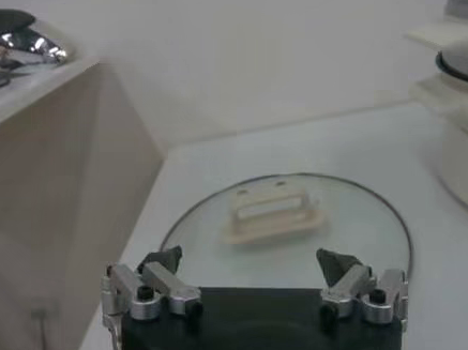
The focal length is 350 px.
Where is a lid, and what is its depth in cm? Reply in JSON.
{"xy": [252, 232], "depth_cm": 37.3}
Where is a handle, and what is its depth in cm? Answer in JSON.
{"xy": [458, 106], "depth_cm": 31.5}
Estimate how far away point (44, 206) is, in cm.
78.7
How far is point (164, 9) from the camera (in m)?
0.576
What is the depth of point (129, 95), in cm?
65.2
